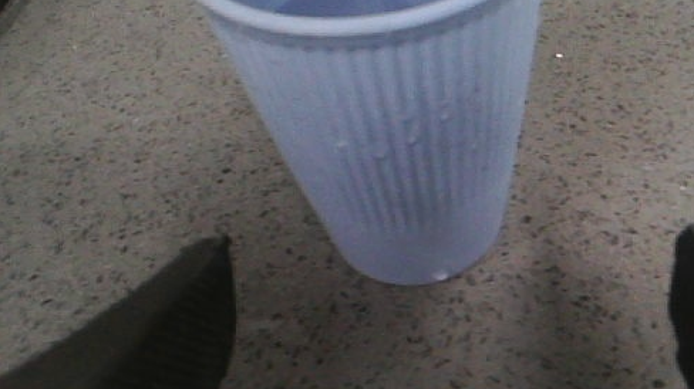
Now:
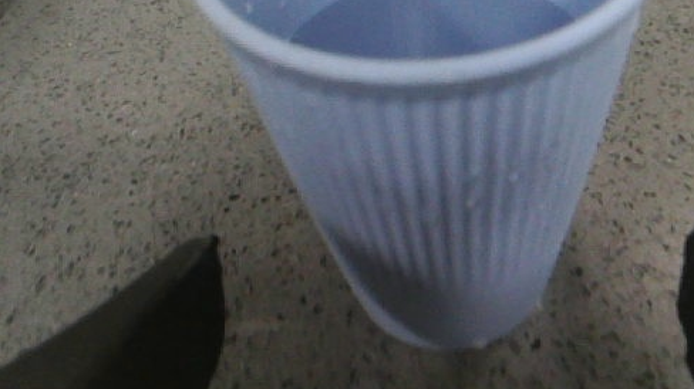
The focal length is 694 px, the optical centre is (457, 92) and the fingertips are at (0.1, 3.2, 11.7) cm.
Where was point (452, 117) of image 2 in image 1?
[387, 63]
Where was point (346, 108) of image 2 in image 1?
[303, 60]
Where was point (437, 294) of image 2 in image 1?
[397, 229]
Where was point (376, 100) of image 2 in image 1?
[325, 51]
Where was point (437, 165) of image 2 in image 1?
[380, 106]
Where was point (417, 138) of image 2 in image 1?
[361, 82]
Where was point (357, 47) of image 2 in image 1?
[312, 12]
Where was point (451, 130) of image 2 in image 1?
[388, 74]
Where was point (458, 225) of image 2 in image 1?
[405, 160]
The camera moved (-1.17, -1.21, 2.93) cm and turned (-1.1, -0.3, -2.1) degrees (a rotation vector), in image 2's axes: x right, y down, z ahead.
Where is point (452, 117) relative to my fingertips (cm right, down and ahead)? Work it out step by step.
In image 1: (387, 63)
Lens distortion: small
Without the rotation = (387, 63) rotated by (1.1, 0.3, 2.1) degrees = (392, 47)
Shift in y = 47 − 117 = -70 px
Pixels from centre = 47 − 92 = -45 px
Depth = (focal length × move down − pixels from centre × move ahead) ÷ shift = (694 × (-1.21) − (-45) × 2.93) ÷ (-70) = (-839.74 − (-131.85)) ÷ (-70) = -707.89 ÷ (-70) = 10.1 cm
Right of the camera = (x − centre x) × depth ÷ focal length = (452 − 457) × 10.1 ÷ 694 = -0.1 cm
Down from the camera = (y − centre y) × depth ÷ focal length = (117 − 92) × 10.1 ÷ 694 = 0.4 cm
Offset = (right, down, depth) − fingertips = (-0.1, 0.4, 10.1) − (0.1, 3.2, 11.7) = (-0.2, -2.8, -1.6) cm
Would closing now pinch that exact spot? no
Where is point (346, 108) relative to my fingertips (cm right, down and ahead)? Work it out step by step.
In image 1: (303, 60)
Lens distortion: small
Without the rotation = (303, 60) rotated by (1.1, 0.3, 2.1) degrees = (308, 41)
Shift in y = 41 − 108 = -67 px
Pixels from centre = 41 − 92 = -51 px
Depth = (focal length × move down − pixels from centre × move ahead) ÷ shift = (694 × (-1.21) − (-51) × 2.93) ÷ (-67) = (-839.74 − (-149.43)) ÷ (-67) = -690.31 ÷ (-67) = 10.3 cm
Right of the camera = (x − centre x) × depth ÷ focal length = (346 − 457) × 10.3 ÷ 694 = -1.6 cm
Down from the camera = (y − centre y) × depth ÷ focal length = (108 − 92) × 10.3 ÷ 694 = 0.2 cm
Offset = (right, down, depth) − fingertips = (-1.6, 0.2, 10.3) − (0.1, 3.2, 11.7) = (-1.7, -3.0, -1.4) cm
Would closing now pinch that exact spot? no
